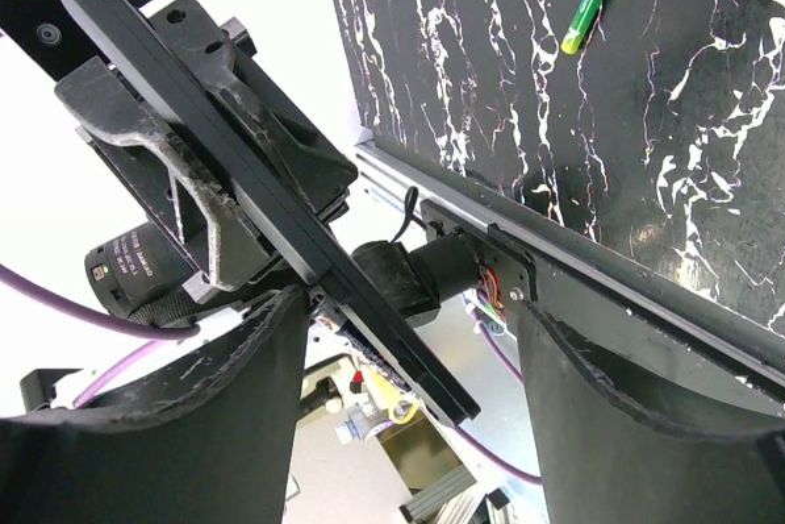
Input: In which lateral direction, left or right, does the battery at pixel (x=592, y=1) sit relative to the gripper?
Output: right
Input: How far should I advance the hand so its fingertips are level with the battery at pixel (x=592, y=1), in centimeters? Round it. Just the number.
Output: 21
